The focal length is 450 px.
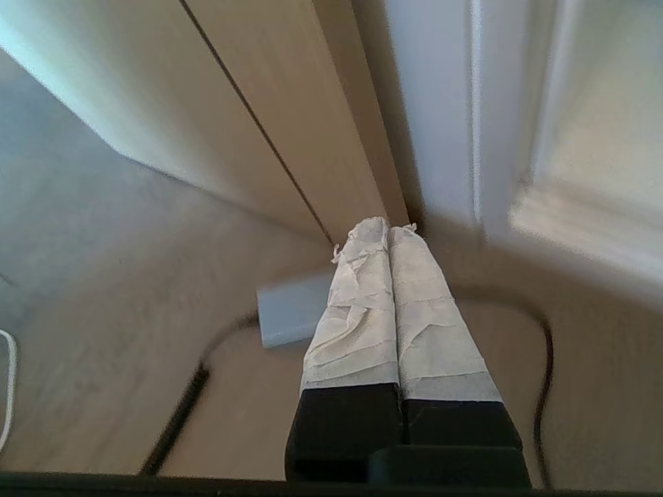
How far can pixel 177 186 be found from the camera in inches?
43.34

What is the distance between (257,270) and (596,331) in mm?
620

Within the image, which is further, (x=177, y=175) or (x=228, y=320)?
(x=177, y=175)

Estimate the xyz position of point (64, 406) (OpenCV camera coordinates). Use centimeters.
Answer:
(-54.2, 32.1, 91.6)

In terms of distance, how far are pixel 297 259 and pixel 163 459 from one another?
1.441ft

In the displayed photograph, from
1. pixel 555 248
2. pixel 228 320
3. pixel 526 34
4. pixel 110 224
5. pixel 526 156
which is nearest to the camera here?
pixel 526 34

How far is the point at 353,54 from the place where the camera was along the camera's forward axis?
0.42m

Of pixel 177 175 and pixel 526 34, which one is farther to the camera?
pixel 177 175

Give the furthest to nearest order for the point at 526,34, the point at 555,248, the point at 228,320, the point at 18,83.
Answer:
the point at 18,83 > the point at 228,320 > the point at 555,248 > the point at 526,34

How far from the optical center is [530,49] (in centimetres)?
45.2

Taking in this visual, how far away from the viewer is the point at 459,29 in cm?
44.2

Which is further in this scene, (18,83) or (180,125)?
(18,83)

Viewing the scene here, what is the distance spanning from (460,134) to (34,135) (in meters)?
1.34

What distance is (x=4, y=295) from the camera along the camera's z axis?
1.10 m

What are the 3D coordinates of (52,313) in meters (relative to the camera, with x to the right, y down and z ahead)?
(-0.636, 0.149, 1.034)

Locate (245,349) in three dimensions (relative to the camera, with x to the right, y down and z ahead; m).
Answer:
(-0.163, 0.192, 0.856)

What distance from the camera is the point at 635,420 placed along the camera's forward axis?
2.086 ft

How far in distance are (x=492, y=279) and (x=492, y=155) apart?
10.60 inches

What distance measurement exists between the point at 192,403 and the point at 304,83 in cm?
64.0

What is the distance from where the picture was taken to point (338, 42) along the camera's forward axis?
1.291 feet

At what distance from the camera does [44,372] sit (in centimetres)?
96.8

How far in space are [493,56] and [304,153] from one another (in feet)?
0.83

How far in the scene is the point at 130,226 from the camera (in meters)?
1.08
